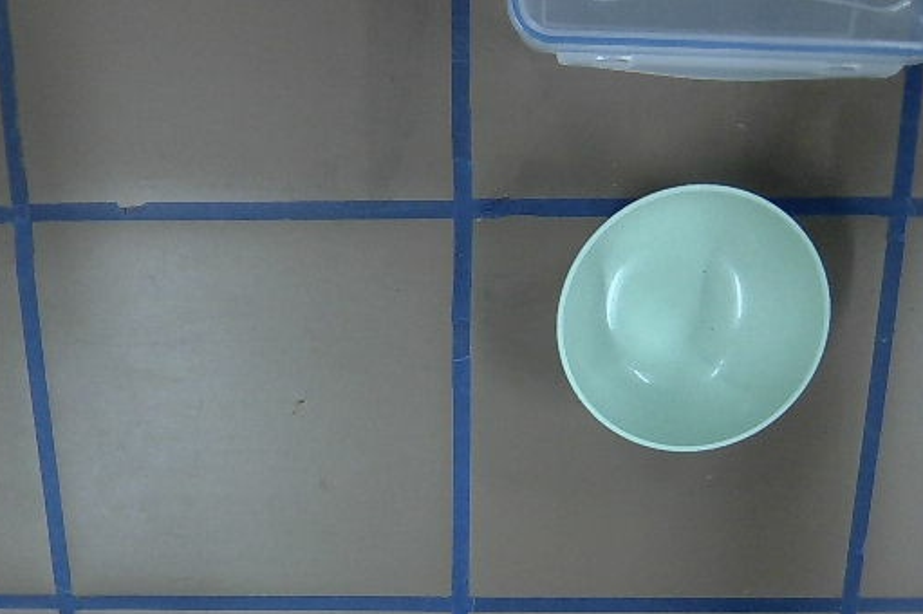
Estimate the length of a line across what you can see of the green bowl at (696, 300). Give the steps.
Real span ~ 13.5 cm
Opposite edges: (595, 416), (792, 220)
Span in pixels = sqrt((792 - 595)**2 + (416 - 220)**2) = 278 px
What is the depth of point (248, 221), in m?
0.466
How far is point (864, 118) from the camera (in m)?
0.447
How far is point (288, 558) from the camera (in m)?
0.513
